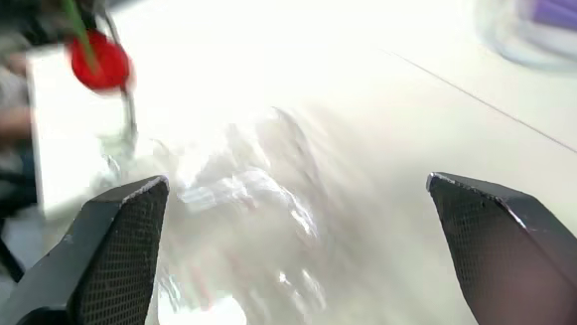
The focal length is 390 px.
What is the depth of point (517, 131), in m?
0.28
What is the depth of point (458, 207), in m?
0.09
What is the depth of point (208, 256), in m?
0.30
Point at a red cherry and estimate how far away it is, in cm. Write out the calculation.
Pixel: (108, 75)
Edge pixels: (76, 76), (122, 49)
Size in the image = sqrt((122 - 76)^2 + (76 - 49)^2) = 53 px
Physical size: about 2.1 cm
Distance = focal length * physical size / size in the image = 390 * 2.1 / 53 = 15.5 cm
